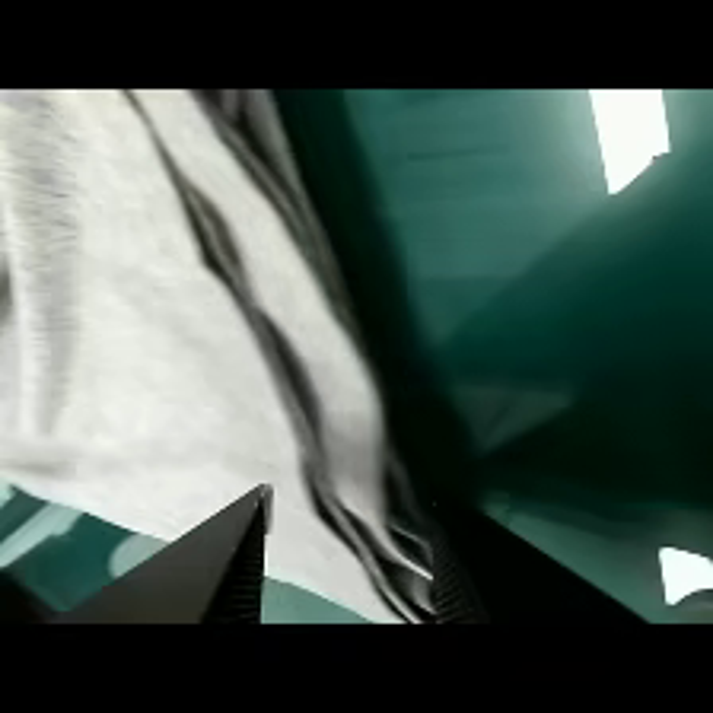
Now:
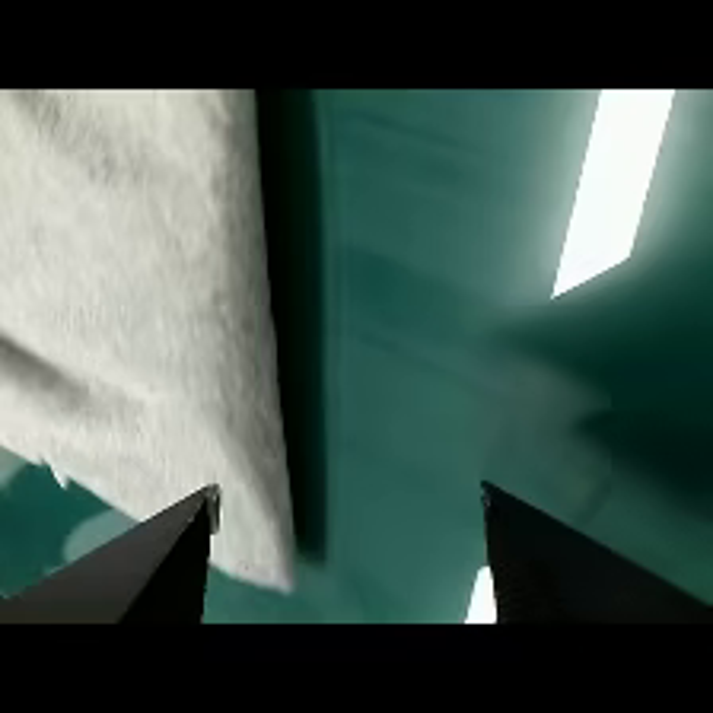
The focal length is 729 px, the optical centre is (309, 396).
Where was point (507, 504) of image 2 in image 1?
on the gripper
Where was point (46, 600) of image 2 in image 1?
on the gripper
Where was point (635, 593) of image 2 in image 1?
on the gripper
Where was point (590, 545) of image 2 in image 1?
on the gripper
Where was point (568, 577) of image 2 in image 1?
on the gripper
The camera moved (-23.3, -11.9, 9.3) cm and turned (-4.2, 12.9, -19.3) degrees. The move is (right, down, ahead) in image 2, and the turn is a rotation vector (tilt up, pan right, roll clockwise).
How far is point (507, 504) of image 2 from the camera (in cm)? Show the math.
In image 1: it moves with the camera, so can't triangulate
Estimated depth ≈ 15.0 cm
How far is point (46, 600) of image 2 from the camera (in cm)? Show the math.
In image 1: it moves with the camera, so can't triangulate
Estimated depth ≈ 11.1 cm
